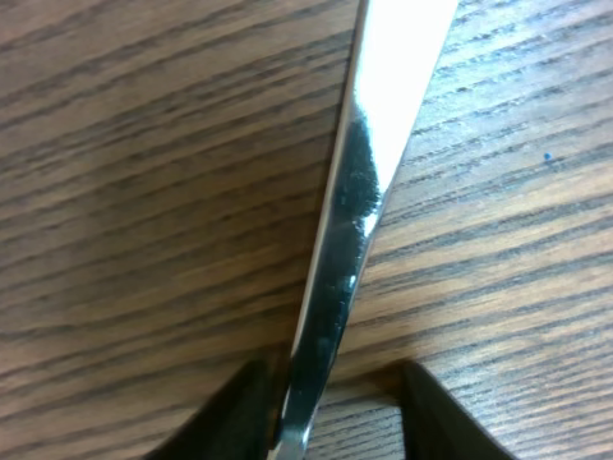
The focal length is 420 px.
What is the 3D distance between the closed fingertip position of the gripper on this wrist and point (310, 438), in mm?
18

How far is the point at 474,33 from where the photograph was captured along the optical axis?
0.251 feet

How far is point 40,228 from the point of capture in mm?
92

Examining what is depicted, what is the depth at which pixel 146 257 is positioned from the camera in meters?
0.09

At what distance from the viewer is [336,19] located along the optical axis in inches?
3.06

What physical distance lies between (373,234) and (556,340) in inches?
1.93

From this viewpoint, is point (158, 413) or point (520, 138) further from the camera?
point (158, 413)

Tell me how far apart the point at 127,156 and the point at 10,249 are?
34mm

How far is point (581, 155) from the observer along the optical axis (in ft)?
0.26

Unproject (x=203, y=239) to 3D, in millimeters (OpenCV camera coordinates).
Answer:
(-22, 2, 90)

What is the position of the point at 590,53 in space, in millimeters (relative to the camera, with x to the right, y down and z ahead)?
(55, -34, 75)

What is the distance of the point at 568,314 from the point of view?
88 mm

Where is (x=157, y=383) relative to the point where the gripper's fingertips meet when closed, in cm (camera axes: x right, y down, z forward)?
(-4.1, 0.2, 0.5)

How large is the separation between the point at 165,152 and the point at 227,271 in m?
0.03

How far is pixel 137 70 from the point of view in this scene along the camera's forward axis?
0.08m

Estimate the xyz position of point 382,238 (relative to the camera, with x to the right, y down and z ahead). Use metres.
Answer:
(0.016, 0.002, 0.087)

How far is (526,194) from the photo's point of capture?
3.25 inches

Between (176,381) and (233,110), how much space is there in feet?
0.21

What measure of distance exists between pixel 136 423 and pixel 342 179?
0.08 m

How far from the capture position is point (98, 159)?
0.09m

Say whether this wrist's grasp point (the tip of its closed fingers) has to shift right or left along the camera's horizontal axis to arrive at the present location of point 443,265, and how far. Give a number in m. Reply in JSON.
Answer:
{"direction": "right", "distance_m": 0.024}

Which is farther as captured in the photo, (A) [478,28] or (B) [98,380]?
(B) [98,380]

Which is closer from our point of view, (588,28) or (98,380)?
(588,28)

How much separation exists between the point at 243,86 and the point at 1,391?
0.302 ft
